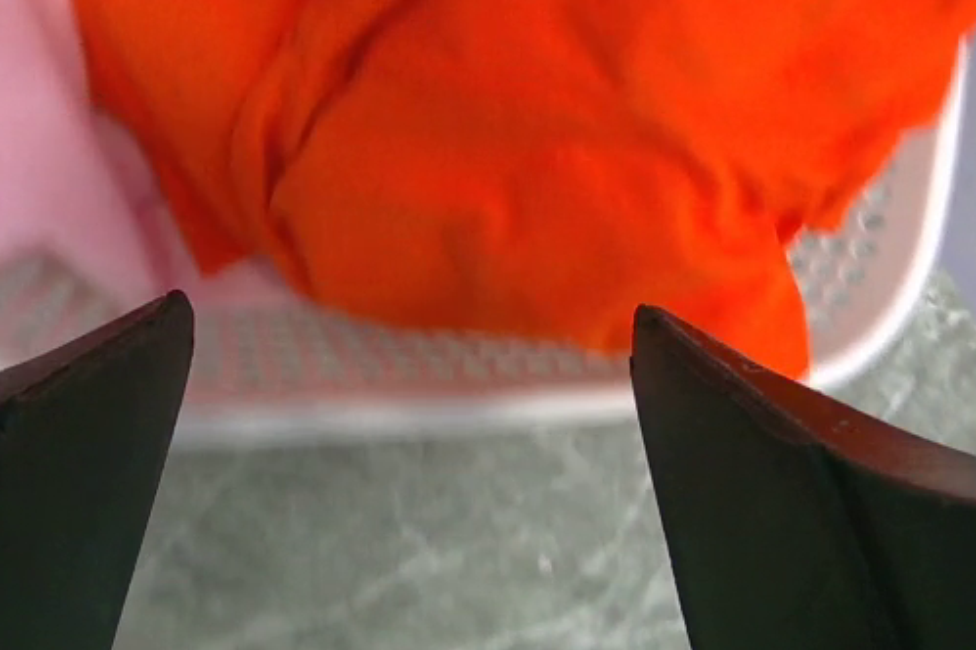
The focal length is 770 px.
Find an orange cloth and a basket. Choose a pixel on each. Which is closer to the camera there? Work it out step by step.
Orange cloth: pixel (513, 42), depth ≈ 16.9 cm
Basket: pixel (300, 371), depth ≈ 21.6 cm
Comparison: 16.9 < 21.6
Closer to the camera: orange cloth
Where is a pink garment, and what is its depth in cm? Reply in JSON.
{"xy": [32, 175], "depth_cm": 18.3}
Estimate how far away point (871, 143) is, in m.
0.212
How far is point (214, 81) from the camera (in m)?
0.182
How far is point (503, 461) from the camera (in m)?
0.324
